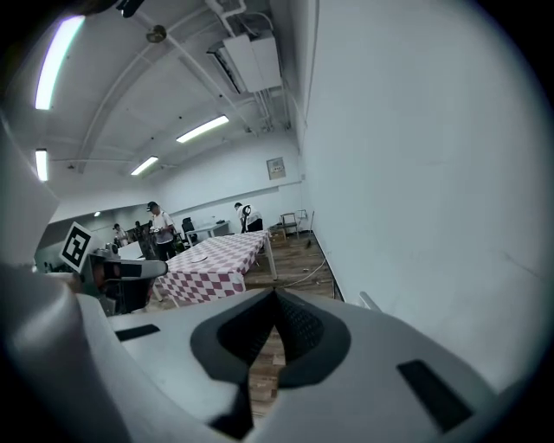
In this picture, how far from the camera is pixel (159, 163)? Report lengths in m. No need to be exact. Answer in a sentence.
The camera is separated from pixel (159, 163) by 3.1 m.

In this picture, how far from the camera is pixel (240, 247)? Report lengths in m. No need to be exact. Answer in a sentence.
The camera is separated from pixel (240, 247) by 1.2 m.

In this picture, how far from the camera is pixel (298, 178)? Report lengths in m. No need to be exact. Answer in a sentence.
The camera is separated from pixel (298, 178) by 3.4 m.

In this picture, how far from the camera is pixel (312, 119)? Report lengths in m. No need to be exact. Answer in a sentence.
The camera is separated from pixel (312, 119) by 1.2 m.

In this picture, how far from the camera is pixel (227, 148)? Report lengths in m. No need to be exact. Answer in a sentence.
The camera is separated from pixel (227, 148) by 3.4 m.

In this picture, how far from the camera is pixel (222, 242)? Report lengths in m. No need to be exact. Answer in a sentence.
The camera is separated from pixel (222, 242) by 1.5 m.

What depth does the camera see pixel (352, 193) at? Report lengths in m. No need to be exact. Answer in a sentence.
Pixel (352, 193) sits 0.8 m from the camera.

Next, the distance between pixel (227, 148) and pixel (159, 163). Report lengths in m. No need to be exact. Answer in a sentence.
distance from pixel (227, 148) to pixel (159, 163) is roughly 2.3 m

